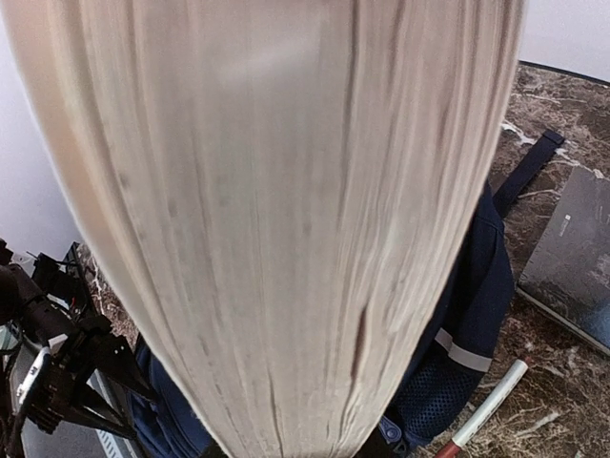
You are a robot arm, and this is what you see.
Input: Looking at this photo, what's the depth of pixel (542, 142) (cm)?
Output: Depth: 28.8 centimetres.
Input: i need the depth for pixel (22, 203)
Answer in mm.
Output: Depth: 652 millimetres.
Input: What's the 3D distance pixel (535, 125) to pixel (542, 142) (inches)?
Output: That's roughly 1.1 inches.
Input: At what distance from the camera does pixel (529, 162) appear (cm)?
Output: That's 28.8 centimetres.
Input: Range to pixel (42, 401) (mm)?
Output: Roughly 152 millimetres.
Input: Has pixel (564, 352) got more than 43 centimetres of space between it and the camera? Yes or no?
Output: No
